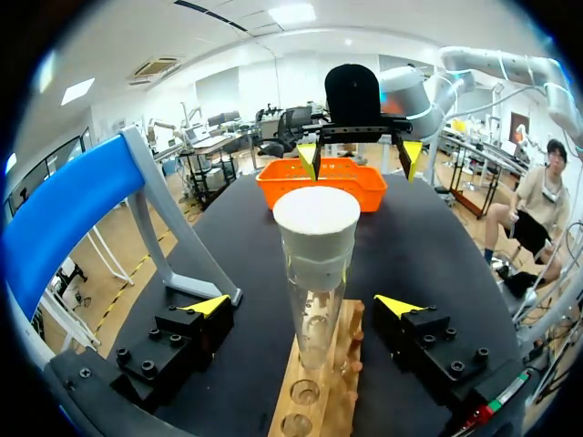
closer one? the spot at (x=334, y=165) / the spot at (x=291, y=149)
a: the spot at (x=334, y=165) b: the spot at (x=291, y=149)
Answer: a: the spot at (x=334, y=165)
closer one? the spot at (x=242, y=356) / the spot at (x=178, y=110)
a: the spot at (x=178, y=110) b: the spot at (x=242, y=356)
Answer: b: the spot at (x=242, y=356)
closer one? the spot at (x=373, y=243) / the spot at (x=260, y=369)
a: the spot at (x=373, y=243) b: the spot at (x=260, y=369)
Answer: b: the spot at (x=260, y=369)
